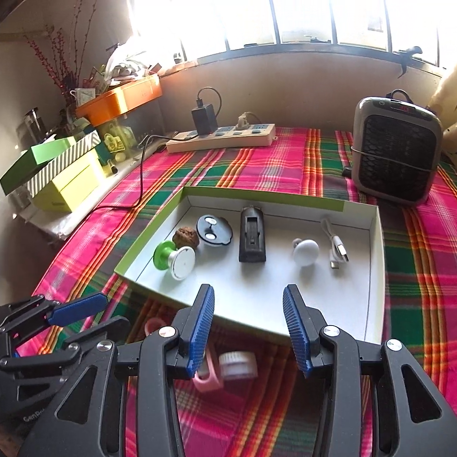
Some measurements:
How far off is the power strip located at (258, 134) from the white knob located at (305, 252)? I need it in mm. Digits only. 303
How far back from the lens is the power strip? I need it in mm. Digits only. 398
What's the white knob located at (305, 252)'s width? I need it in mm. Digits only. 24
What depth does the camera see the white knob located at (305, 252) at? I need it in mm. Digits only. 190
